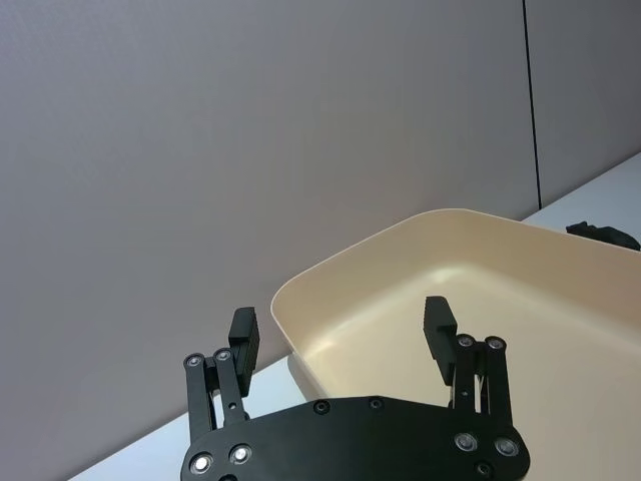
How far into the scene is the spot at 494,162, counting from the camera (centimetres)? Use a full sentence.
The spot at 494,162 is at a depth of 50.2 centimetres.
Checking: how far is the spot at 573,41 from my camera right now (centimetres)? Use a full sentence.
The range from the camera to the spot at 573,41 is 51.5 centimetres.
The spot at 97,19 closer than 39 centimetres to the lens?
Yep
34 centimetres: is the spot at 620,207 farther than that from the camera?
Yep
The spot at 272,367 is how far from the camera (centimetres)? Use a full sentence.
From the viewpoint of this photo, the spot at 272,367 is 42.3 centimetres away.
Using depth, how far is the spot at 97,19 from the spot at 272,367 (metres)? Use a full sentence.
The 3D distance between the spot at 97,19 and the spot at 272,367 comes to 0.343 metres.
